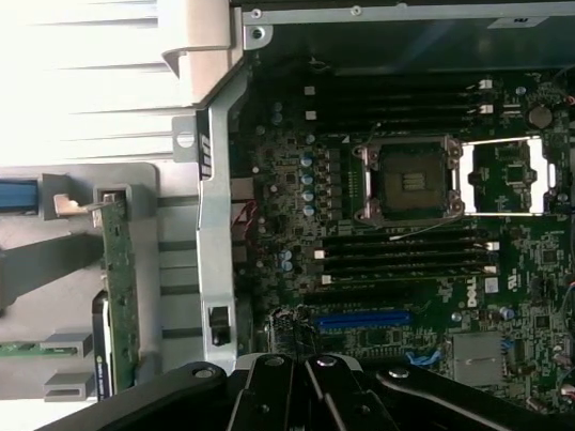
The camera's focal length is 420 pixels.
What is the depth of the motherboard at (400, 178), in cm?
36.1
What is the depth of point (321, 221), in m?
0.359
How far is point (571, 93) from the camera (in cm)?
37.6
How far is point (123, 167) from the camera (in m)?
0.369
